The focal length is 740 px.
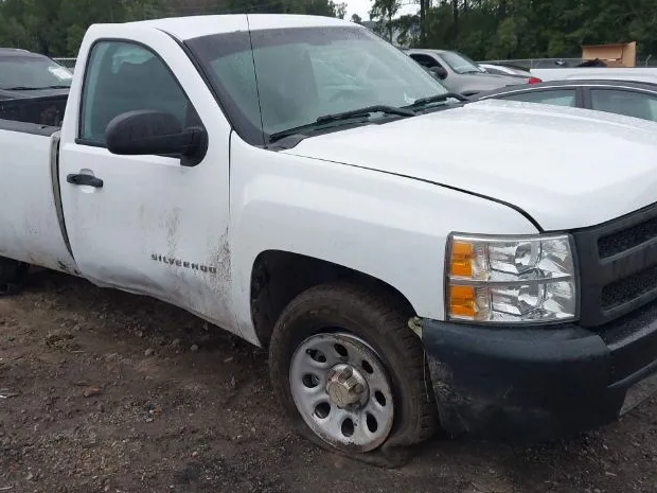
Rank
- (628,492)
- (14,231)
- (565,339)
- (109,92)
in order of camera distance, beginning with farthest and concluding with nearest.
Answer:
1. (14,231)
2. (109,92)
3. (628,492)
4. (565,339)

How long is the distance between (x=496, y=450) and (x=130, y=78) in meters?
2.56

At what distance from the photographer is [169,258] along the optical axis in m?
3.59

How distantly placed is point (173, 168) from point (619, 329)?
6.67 ft

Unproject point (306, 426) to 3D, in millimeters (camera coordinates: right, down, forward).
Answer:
(-99, 812, 3366)

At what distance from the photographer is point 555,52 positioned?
39413mm

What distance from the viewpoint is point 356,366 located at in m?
3.06

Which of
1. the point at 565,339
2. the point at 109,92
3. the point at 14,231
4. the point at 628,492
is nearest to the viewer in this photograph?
the point at 565,339

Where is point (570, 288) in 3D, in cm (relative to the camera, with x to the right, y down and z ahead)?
(82, 14, 253)

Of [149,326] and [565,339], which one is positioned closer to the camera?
[565,339]

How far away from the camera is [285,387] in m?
3.34

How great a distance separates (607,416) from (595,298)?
17.5 inches

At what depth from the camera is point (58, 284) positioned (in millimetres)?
5642

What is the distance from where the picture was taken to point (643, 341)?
8.76ft

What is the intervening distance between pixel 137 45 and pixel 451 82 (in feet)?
35.0

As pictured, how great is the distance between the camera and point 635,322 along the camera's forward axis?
2748 millimetres

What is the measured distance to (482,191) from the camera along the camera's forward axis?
257cm

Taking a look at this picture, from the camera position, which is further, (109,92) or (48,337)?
(48,337)

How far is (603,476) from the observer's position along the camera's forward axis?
3.08 metres

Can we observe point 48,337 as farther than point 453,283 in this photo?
Yes

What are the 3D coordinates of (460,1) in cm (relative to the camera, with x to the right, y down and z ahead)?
(923, -1714, 5151)

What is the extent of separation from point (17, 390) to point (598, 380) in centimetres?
299

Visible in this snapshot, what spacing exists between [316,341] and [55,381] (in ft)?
5.85
